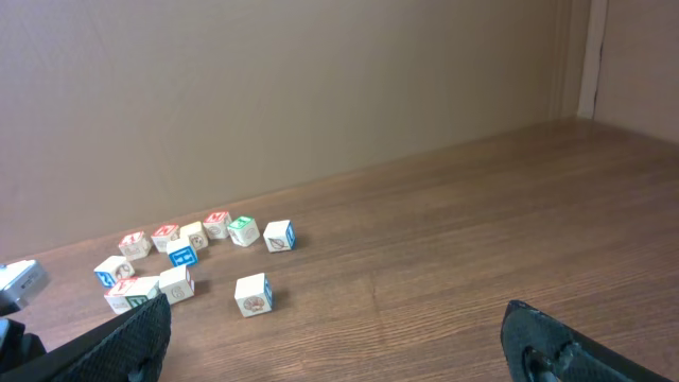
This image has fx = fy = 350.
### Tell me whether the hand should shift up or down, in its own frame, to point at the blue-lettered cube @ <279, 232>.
Down.

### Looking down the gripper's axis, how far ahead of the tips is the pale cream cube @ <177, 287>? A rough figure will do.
24 cm.

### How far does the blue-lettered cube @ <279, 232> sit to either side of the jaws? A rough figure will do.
8 cm left.

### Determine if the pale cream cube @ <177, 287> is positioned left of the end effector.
Yes.

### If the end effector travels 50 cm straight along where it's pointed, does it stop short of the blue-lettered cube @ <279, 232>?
No.

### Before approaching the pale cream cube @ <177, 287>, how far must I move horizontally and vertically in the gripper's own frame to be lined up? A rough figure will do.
19 cm left and 20 cm down.

